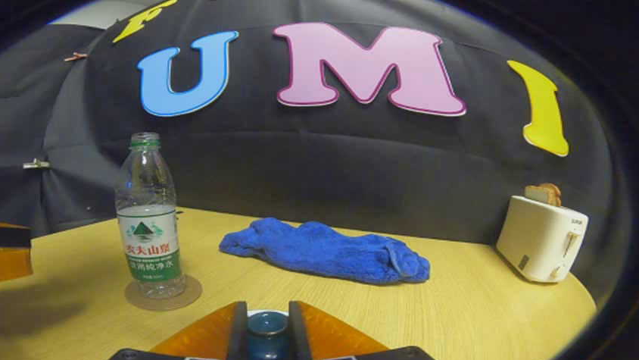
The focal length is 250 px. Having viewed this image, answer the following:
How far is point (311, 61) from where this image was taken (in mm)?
515

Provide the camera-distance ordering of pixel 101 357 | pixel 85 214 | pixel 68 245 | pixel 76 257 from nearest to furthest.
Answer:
pixel 101 357 < pixel 76 257 < pixel 68 245 < pixel 85 214

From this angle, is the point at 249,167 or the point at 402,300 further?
the point at 249,167

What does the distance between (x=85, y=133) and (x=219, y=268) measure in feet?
2.858

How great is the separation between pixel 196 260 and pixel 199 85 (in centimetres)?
50.7

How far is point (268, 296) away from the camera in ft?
0.893

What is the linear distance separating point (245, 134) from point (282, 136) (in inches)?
3.75

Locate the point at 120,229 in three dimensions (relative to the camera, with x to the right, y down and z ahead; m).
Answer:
(-0.213, 0.053, 0.189)

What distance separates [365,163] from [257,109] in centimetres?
29.3

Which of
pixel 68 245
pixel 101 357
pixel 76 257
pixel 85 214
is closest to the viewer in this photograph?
pixel 101 357

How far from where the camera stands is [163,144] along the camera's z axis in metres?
0.607

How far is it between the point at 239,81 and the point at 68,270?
0.612 meters

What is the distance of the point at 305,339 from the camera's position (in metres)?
0.085

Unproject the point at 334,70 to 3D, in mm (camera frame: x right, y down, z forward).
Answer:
(47, -288, 510)

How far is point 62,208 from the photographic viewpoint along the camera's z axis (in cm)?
43.8

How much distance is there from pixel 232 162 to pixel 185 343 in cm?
57.2

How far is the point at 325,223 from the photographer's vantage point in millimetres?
595

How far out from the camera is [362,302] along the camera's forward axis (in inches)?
10.87

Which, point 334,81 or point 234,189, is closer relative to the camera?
point 334,81

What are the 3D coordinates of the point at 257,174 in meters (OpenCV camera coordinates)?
(-0.154, -0.017, 0.593)

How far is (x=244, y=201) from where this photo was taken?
0.620 metres

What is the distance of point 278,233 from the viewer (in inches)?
18.11
